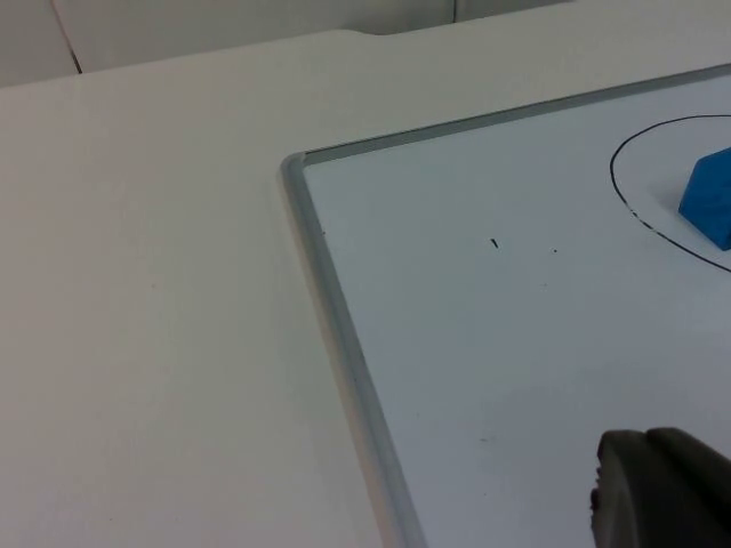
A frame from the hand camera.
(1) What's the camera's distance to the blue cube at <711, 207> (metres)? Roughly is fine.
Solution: Estimated at 0.51 m.
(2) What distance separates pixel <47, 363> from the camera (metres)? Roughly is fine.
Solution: Roughly 0.47 m from the viewpoint.
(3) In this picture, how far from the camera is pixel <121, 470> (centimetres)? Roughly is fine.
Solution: Depth: 41 cm.
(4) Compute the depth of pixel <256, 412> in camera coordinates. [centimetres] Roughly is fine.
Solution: 44 cm, roughly.
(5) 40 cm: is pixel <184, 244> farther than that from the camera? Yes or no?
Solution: Yes
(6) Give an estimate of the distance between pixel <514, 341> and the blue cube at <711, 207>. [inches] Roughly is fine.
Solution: Roughly 7 in.
